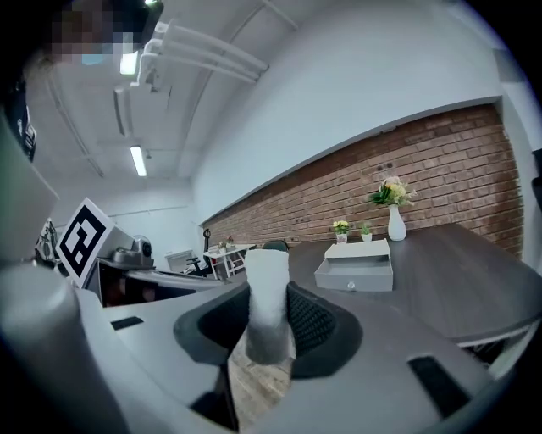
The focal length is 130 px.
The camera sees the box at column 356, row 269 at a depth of 16 in.
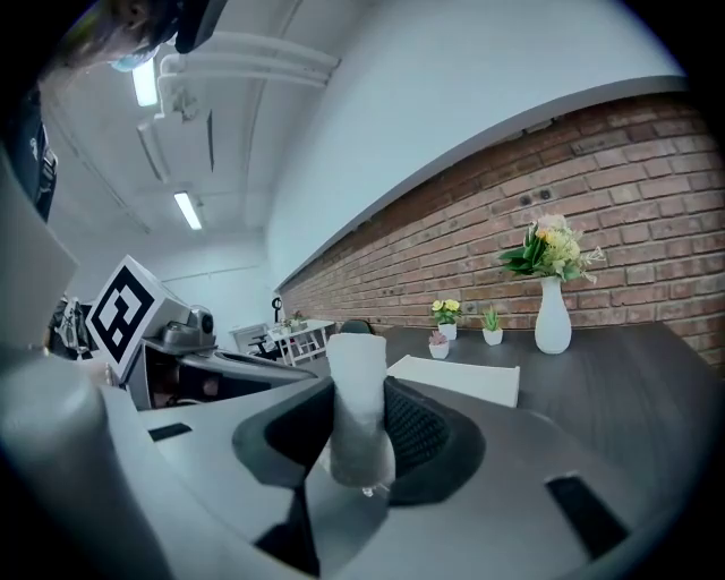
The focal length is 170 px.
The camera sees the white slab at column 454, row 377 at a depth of 11 in.
